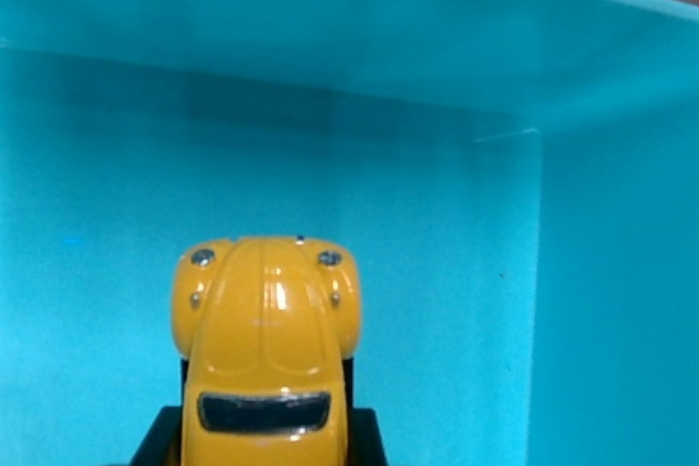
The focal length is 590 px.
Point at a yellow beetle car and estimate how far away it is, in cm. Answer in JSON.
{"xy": [266, 307], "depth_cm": 13.9}
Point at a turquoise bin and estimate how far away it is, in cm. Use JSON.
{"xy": [94, 69], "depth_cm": 20.1}
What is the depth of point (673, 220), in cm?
20.8
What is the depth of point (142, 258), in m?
0.206
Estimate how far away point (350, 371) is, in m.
0.164
